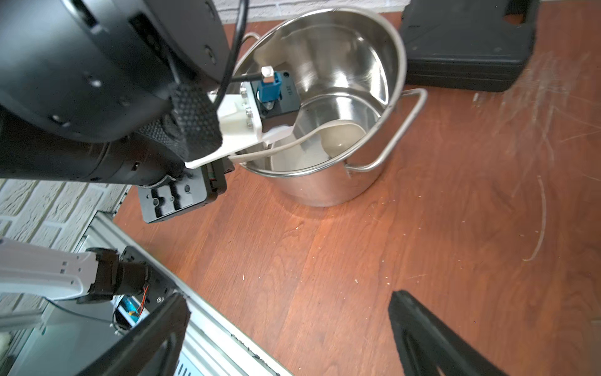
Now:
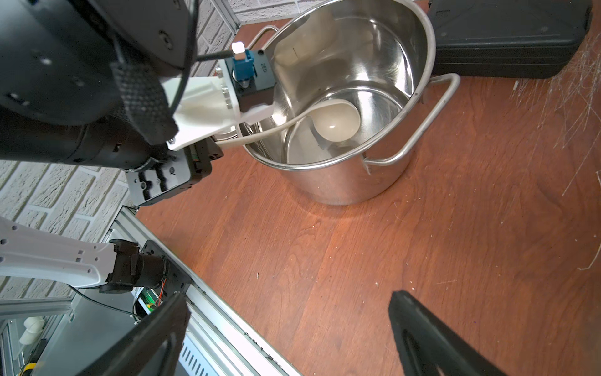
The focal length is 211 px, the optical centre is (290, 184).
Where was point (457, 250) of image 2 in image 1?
[426, 247]
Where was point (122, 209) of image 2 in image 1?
[97, 214]
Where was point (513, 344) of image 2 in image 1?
[472, 328]
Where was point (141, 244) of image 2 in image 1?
[120, 251]
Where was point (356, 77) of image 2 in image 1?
[335, 83]
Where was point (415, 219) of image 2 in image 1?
[390, 219]
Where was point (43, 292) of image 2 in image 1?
[9, 306]
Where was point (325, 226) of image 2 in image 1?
[308, 228]
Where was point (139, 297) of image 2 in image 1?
[119, 305]
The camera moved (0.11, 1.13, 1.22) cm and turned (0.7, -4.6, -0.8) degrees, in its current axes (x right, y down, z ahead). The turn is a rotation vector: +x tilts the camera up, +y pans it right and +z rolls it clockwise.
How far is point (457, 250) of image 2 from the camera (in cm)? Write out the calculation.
In image 1: (426, 247)
Lens distortion: small
Without the rotation = (426, 247) rotated by (-0.7, 4.6, 0.8) degrees = (451, 256)
Parallax in x = 451 − 457 = -6 px, too small to triangulate
Depth ≈ 28.3 cm
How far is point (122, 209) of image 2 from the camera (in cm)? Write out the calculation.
In image 1: (97, 214)
Lens distortion: small
Without the rotation = (97, 214) rotated by (-0.7, 4.6, 0.8) degrees = (125, 212)
Parallax in x = 125 − 122 = 3 px, too small to triangulate
Depth ≈ 64.4 cm
